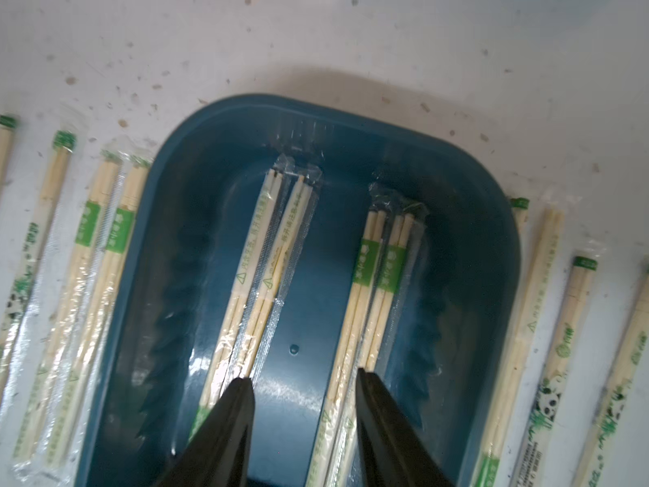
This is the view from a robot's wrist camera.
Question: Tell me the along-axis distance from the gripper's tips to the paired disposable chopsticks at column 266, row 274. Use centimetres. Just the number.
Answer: 9.0

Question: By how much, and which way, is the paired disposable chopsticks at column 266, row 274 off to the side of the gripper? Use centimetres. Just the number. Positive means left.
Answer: 2.3

